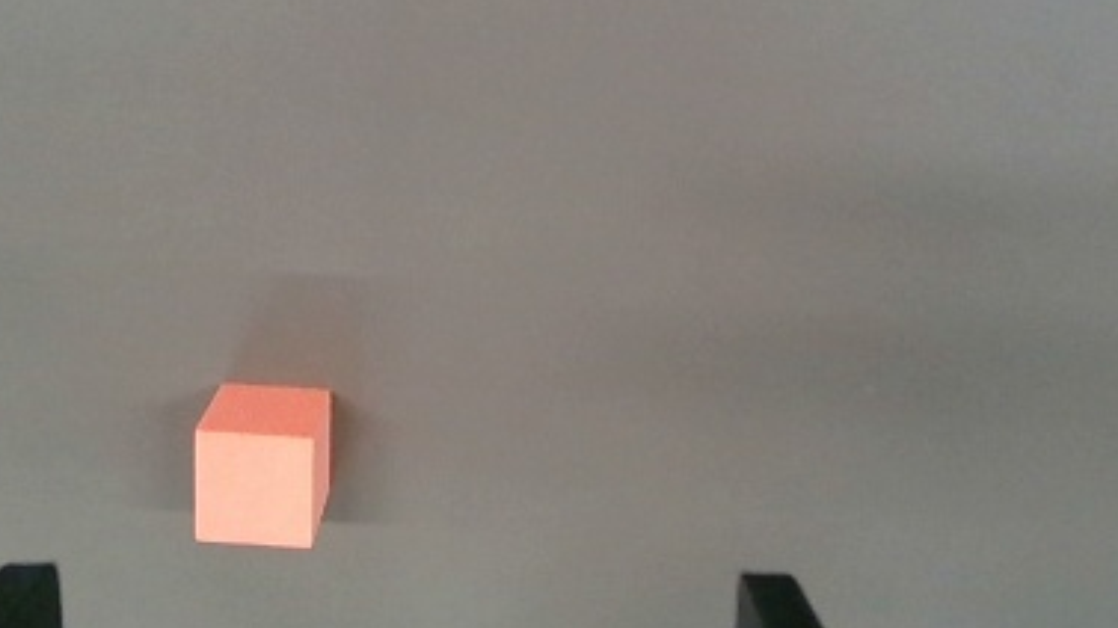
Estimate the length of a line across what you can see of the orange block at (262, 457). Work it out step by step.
Physical size ≈ 8.1 cm
Endpoints: (258, 542), (266, 385)
Apparent size = √((266 - 258)² + (542 - 385)²) = 157 px
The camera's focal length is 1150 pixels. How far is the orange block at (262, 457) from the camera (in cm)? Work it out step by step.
Depth = focal length · physical size / apparent size = 1150 · 8.1 / 157 = 59.3 cm
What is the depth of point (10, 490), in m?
0.650
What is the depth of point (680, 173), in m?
0.598
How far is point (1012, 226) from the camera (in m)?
0.603
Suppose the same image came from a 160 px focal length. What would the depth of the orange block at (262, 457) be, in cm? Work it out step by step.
Depth = focal length · physical size / apparent size = 160 · 8.1 / 157 = 8.3 cm
